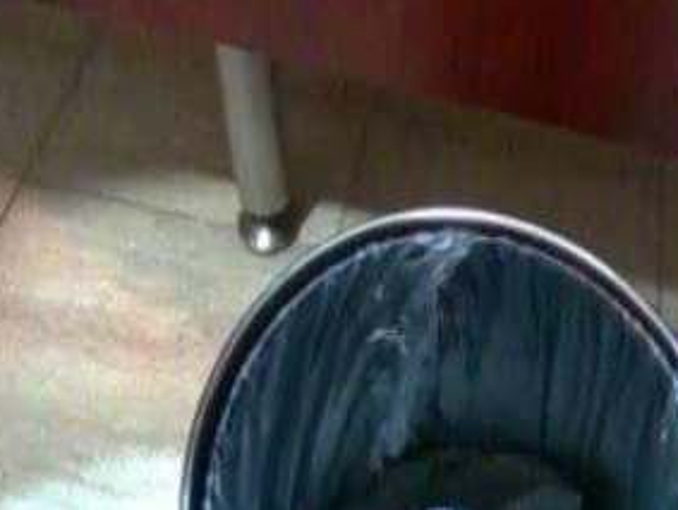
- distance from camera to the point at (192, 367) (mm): 706
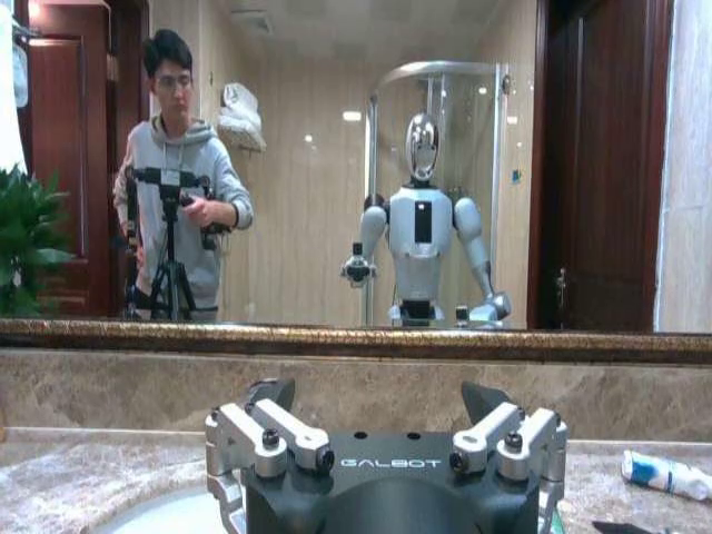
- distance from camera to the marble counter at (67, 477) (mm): 587
